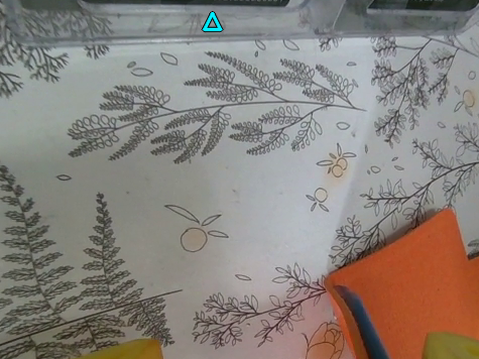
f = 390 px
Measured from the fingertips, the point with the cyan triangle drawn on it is 0.109 m away.
